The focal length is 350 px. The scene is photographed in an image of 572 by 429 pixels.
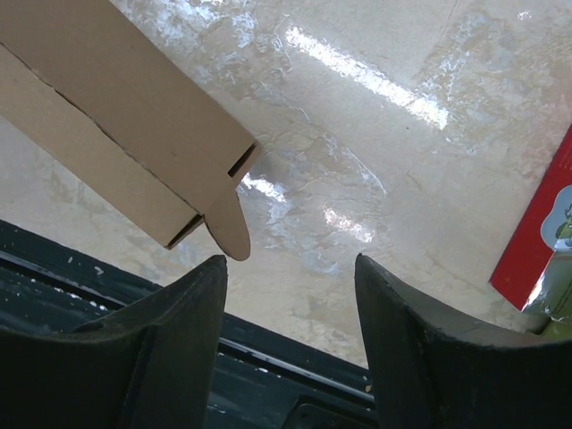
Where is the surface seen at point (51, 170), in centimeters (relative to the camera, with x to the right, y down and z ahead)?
(-18.6, -3.8, 26.7)

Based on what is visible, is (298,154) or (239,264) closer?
(298,154)

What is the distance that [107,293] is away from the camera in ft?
1.01

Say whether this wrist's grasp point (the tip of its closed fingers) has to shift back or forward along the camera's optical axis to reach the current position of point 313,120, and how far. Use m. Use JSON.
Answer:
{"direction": "forward", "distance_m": 0.107}

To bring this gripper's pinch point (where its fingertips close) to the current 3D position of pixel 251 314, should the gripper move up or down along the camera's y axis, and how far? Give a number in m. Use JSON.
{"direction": "down", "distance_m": 0.066}

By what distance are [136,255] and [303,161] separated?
159mm

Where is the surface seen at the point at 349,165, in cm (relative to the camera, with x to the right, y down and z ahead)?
(4.3, -4.1, 26.8)

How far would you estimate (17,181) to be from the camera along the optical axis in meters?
0.27

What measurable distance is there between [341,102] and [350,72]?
21 millimetres

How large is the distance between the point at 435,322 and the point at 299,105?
20.6 cm

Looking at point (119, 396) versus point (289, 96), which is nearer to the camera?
point (119, 396)

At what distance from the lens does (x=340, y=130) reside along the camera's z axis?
10.20 inches

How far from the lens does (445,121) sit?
257mm

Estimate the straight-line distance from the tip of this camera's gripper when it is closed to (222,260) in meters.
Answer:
0.03

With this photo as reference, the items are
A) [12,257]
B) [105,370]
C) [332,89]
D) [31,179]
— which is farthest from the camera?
[12,257]

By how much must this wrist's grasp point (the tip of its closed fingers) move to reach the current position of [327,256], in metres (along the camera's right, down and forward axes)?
(0.030, 0.012, 0.144)

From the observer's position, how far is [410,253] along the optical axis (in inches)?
11.55

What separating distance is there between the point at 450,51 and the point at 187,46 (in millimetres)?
182

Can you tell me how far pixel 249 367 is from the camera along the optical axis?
13.02 inches

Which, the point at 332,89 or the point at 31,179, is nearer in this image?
the point at 332,89

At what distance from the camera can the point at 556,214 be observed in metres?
0.25

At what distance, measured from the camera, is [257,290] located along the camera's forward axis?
1.000 ft

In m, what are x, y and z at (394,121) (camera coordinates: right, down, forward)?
(0.074, -0.072, 0.257)

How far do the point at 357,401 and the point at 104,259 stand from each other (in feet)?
0.90

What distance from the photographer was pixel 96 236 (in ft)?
0.94

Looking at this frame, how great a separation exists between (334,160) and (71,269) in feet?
0.79

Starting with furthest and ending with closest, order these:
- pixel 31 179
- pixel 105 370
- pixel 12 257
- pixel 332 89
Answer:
pixel 12 257, pixel 31 179, pixel 332 89, pixel 105 370
